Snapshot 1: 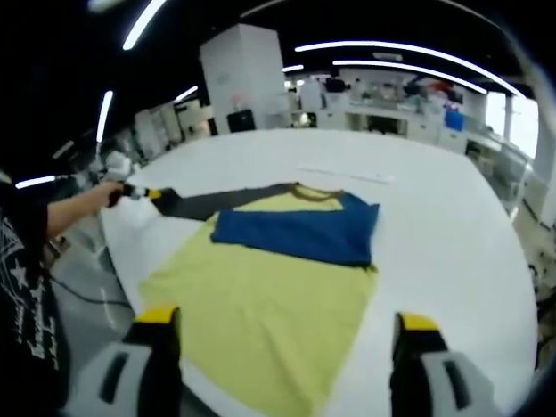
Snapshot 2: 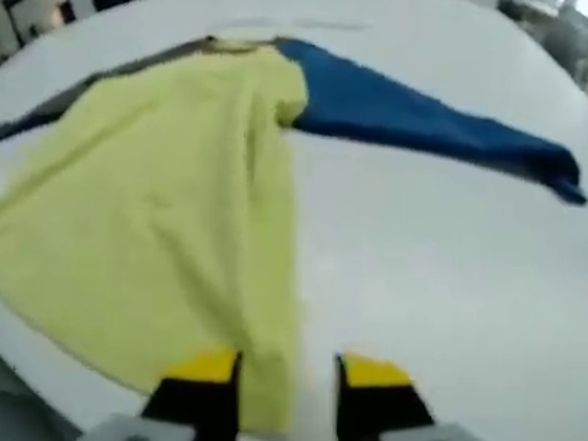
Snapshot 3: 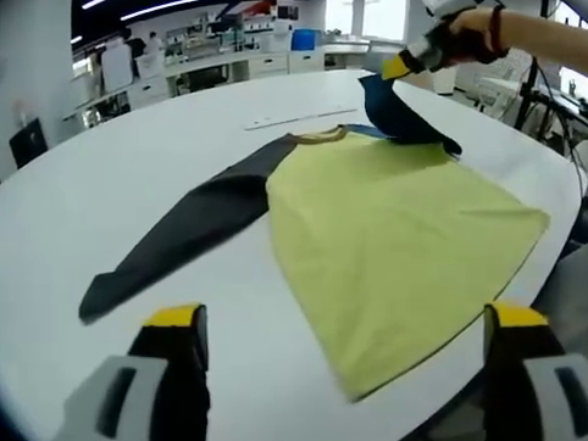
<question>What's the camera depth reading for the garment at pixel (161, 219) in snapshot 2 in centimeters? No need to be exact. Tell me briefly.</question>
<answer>Depth: 19 cm.</answer>
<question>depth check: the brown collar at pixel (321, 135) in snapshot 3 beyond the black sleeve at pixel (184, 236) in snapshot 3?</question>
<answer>Yes</answer>
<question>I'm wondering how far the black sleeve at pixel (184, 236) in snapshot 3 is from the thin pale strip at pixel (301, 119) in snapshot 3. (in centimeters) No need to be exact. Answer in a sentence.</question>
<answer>I get 42 cm.</answer>
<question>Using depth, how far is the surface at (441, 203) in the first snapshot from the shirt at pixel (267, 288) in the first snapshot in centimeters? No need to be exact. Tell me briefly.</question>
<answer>Straight line: 45 cm.</answer>
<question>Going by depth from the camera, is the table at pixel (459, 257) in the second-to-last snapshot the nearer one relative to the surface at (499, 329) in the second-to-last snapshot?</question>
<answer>No</answer>
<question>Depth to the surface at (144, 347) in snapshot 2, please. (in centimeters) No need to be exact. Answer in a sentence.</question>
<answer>The camera is 14 cm from the surface at (144, 347) in snapshot 2.</answer>
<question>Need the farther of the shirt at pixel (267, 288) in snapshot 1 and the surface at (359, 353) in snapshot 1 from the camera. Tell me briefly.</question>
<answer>Looks like the shirt at pixel (267, 288) in snapshot 1.</answer>
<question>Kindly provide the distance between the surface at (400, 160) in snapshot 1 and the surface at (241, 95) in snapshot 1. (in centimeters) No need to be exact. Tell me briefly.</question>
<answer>Close to 259 cm.</answer>
